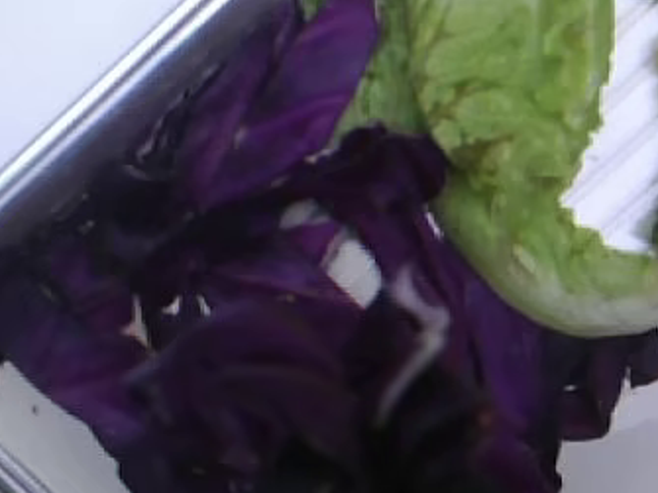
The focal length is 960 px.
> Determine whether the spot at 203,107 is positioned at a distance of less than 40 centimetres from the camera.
yes
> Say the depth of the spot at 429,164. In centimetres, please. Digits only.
20.2
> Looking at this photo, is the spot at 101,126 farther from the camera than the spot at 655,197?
no
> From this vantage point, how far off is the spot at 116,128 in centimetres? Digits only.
19.4
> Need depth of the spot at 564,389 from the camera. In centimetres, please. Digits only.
21.9
